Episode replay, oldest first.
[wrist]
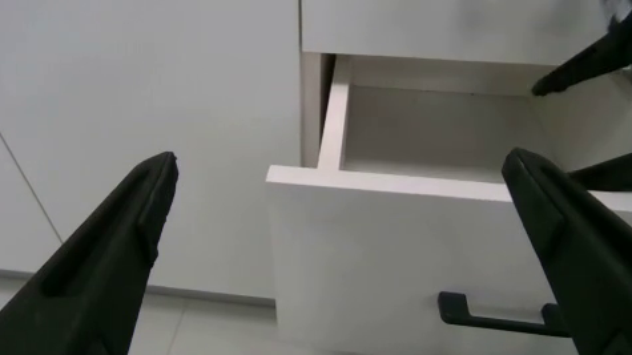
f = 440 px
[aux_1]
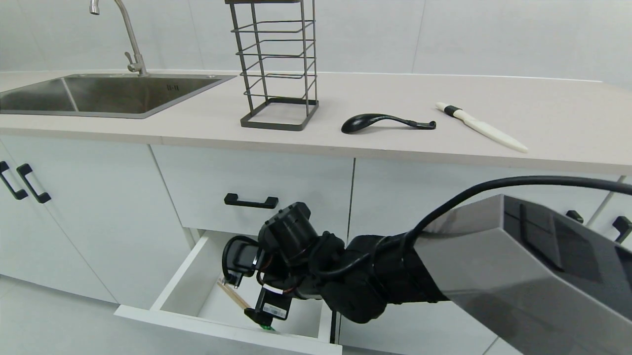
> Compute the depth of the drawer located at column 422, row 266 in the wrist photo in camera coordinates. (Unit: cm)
31.2 cm
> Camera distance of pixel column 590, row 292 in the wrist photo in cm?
8.9 cm
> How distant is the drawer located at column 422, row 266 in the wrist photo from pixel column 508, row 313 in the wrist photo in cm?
9.2 cm
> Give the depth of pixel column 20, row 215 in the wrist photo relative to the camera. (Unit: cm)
60.5 cm
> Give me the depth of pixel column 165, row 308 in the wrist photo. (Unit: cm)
72.6 cm
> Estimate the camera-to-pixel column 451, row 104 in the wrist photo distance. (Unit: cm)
65.3 cm
